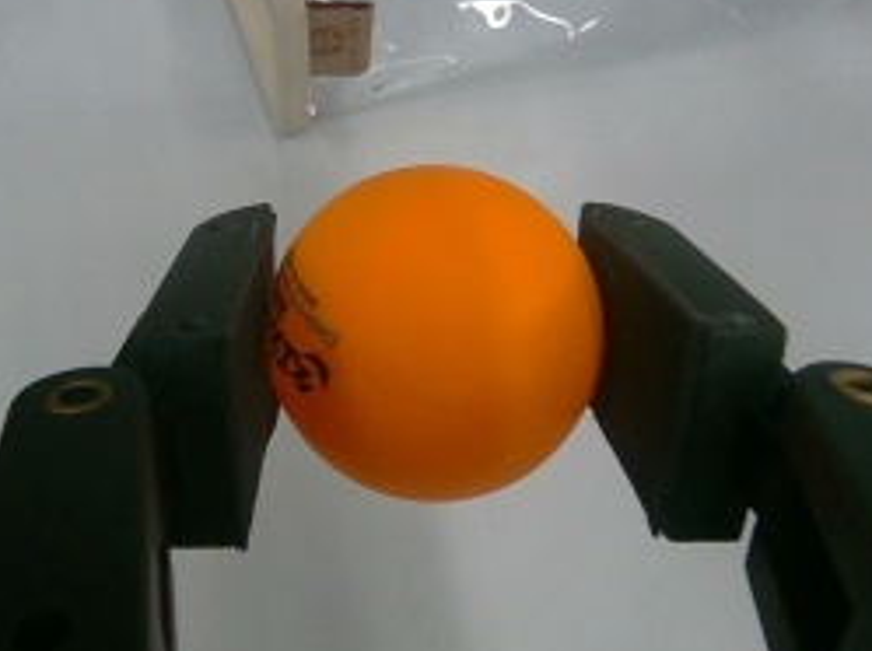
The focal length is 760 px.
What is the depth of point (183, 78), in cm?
25.5
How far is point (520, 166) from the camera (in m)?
0.241
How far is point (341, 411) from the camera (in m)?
0.090
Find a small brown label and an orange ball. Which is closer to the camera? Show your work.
Small brown label: pixel (341, 19), depth ≈ 19.7 cm
Orange ball: pixel (432, 344), depth ≈ 8.6 cm
Compare the depths: 8.6 < 19.7
Answer: orange ball
